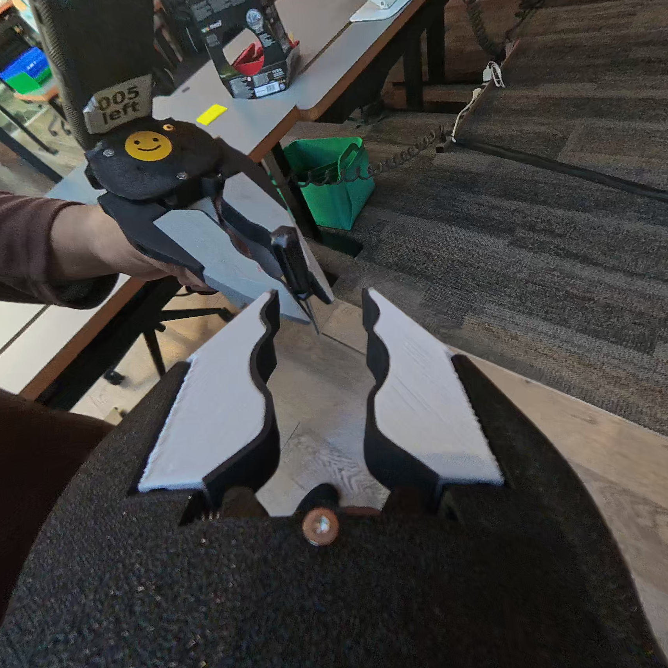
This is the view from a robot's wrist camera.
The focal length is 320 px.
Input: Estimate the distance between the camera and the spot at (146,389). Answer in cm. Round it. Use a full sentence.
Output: The picture puts the spot at (146,389) at a depth of 144 centimetres.
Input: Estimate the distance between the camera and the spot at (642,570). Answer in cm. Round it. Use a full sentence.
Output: The picture puts the spot at (642,570) at a depth of 75 centimetres.
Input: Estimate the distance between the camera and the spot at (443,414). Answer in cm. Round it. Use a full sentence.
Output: The picture puts the spot at (443,414) at a depth of 8 centimetres.
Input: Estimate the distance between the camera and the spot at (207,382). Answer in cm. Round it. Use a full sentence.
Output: The picture puts the spot at (207,382) at a depth of 8 centimetres.
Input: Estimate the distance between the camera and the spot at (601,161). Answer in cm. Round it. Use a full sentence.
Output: The picture puts the spot at (601,161) at a depth of 128 centimetres.
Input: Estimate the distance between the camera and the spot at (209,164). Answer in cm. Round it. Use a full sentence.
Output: The picture puts the spot at (209,164) at a depth of 19 centimetres.
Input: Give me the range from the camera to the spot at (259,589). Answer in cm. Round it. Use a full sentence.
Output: The range from the camera to the spot at (259,589) is 5 centimetres.
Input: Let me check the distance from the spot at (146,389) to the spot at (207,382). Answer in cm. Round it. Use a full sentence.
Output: The distance from the spot at (146,389) to the spot at (207,382) is 161 centimetres.
